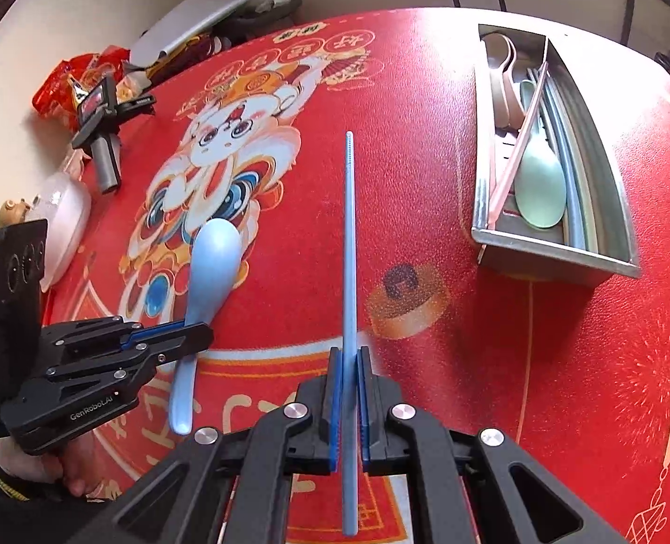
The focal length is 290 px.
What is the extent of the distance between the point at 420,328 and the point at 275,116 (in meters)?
0.25

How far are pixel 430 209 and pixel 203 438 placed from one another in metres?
0.17

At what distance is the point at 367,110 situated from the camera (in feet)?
0.76

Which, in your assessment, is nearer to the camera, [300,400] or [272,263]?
[300,400]

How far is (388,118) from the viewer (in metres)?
0.22

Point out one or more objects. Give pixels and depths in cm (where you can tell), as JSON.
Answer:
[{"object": "blue chopstick", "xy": [349, 231], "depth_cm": 15.3}, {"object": "red cloth", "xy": [561, 367], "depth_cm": 11.6}, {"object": "clear lidded dish", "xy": [65, 217]}, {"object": "green spoon", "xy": [540, 188], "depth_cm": 14.3}, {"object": "metal utensil tray", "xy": [552, 250], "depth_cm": 10.4}]

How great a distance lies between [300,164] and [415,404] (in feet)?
0.64

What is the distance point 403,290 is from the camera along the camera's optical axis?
0.532 feet

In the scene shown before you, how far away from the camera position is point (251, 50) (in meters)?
0.40

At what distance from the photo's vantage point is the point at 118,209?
0.32 m

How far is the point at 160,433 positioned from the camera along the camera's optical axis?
6.89 inches

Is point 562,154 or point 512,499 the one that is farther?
point 562,154

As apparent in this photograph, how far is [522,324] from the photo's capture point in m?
0.13

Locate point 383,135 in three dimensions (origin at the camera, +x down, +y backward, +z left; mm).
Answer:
(-110, -213, -38)

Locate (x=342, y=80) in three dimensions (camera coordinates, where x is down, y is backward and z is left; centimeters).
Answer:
(-20.7, -26.4, -0.5)

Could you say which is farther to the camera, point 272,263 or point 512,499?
point 272,263

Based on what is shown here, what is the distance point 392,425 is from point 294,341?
10.4 cm

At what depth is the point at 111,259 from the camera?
282 mm
